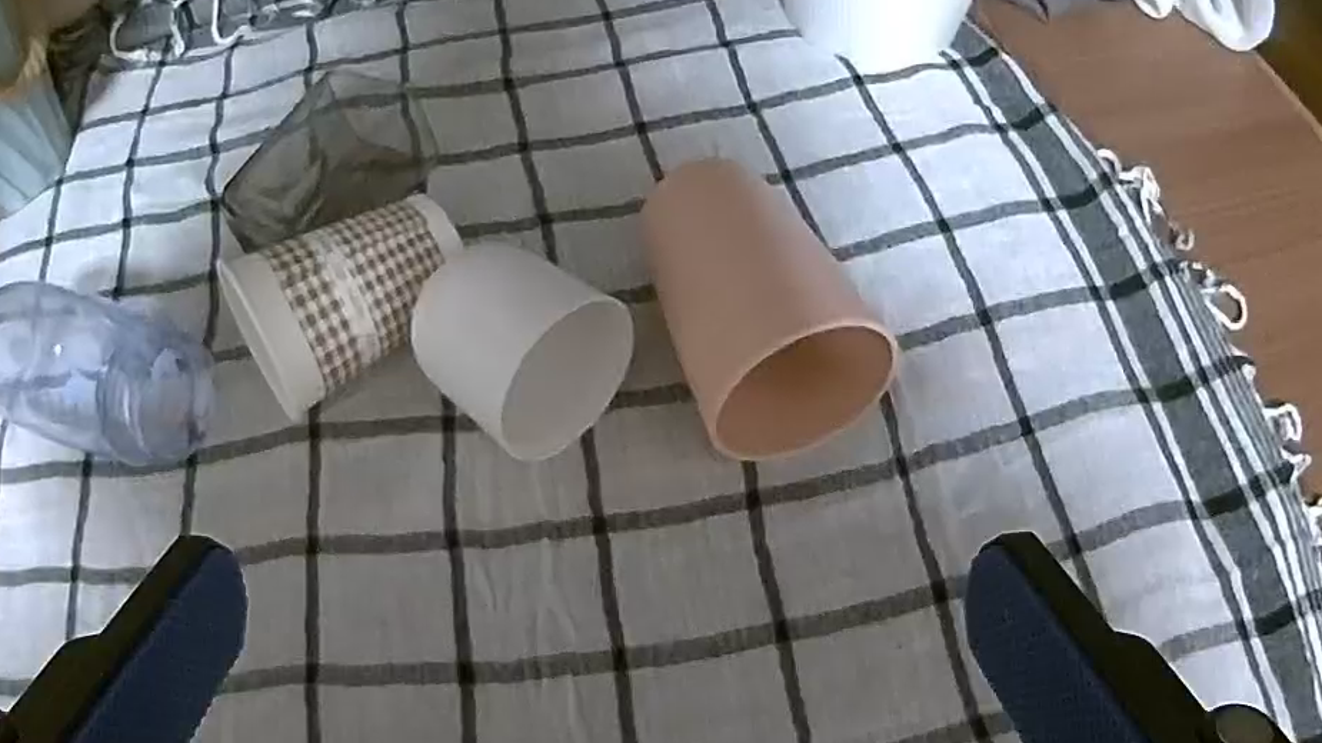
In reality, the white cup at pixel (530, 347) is 84mm wide.
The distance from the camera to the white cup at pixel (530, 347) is 295mm.
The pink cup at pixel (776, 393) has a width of 66mm.
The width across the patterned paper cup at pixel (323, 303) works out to 57mm.
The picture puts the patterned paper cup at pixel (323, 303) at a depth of 327mm.
